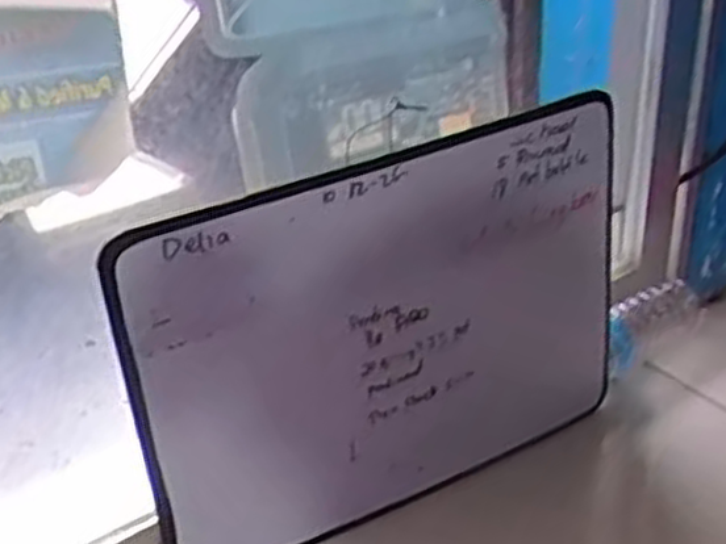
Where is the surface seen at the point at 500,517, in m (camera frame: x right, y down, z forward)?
(0.113, 0.202, 0.850)

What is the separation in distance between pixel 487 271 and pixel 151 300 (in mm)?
281

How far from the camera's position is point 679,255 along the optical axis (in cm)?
99.9

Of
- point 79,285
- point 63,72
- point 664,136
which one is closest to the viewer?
point 63,72

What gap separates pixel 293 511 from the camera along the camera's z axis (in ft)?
2.56

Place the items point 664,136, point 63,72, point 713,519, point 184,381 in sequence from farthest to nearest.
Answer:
point 664,136 → point 713,519 → point 184,381 → point 63,72

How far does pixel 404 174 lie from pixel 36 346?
10.08 inches

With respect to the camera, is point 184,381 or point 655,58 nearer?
point 184,381

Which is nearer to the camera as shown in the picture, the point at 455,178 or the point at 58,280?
the point at 58,280

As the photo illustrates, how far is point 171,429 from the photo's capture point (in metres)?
0.71

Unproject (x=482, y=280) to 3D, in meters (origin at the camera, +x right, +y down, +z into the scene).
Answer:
(0.094, 0.007, 0.812)

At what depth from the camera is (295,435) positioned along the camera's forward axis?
75.0cm

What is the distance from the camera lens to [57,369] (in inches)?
25.27

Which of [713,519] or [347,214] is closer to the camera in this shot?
[347,214]

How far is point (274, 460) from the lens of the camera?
0.75 meters

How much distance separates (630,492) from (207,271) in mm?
433

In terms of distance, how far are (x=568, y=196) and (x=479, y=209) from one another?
8.3cm

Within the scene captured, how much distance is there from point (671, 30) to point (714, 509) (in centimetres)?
40.5

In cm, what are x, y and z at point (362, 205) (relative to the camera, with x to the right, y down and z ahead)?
(0.0, -4.5, 69.7)

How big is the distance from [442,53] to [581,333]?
0.29 metres

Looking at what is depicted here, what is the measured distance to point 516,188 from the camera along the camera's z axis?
0.76 m

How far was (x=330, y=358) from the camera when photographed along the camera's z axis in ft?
2.40

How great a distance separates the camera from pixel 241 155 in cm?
65.6
